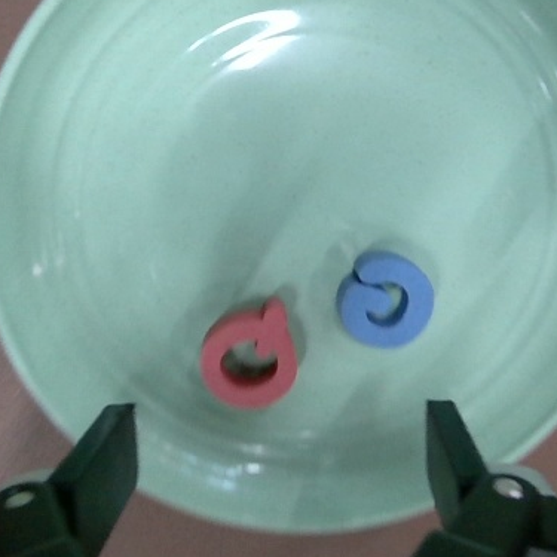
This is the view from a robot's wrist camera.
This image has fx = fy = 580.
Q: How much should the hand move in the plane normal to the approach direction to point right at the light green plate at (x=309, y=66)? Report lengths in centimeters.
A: 0.8 centimeters right, 10.1 centimeters up.
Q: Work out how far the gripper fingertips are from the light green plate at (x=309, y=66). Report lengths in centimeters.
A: Roughly 10.5 centimeters.
